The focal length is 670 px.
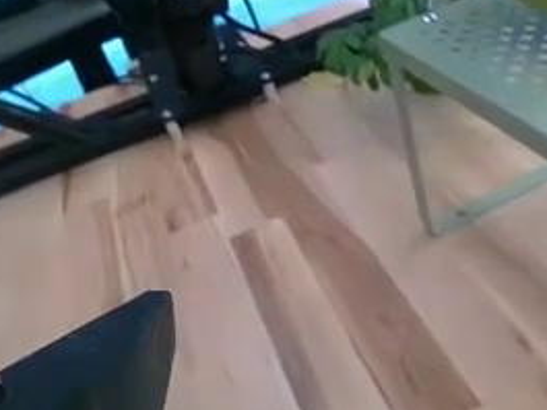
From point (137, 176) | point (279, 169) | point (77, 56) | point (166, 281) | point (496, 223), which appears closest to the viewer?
point (496, 223)

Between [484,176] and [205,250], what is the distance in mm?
221

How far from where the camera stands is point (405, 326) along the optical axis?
1.323 feet

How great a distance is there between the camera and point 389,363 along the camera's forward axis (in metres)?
0.384

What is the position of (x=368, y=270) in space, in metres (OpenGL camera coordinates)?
(0.065, -0.045, -0.452)

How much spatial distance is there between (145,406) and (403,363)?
12.12 inches

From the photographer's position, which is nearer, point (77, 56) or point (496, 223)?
point (496, 223)

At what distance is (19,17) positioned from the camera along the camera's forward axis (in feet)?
3.233

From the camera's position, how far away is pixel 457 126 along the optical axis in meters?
0.557

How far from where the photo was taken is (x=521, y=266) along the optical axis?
16.24 inches

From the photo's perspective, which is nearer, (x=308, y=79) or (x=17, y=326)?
(x=17, y=326)

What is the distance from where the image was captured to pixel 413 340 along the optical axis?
1.288ft

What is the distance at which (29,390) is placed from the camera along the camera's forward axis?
0.073m

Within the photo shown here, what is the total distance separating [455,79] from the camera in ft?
1.027

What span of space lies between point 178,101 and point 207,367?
35.0 centimetres

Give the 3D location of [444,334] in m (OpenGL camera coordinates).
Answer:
(0.102, -0.077, -0.388)

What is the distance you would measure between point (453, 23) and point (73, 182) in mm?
440

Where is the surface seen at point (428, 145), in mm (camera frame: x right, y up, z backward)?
(130, 50, -550)

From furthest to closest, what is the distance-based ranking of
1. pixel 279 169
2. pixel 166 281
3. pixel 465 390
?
pixel 279 169, pixel 166 281, pixel 465 390

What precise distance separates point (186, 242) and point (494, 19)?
0.296m

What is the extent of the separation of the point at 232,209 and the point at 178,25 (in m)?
0.218

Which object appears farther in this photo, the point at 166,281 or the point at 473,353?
the point at 166,281

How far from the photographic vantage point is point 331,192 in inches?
21.16
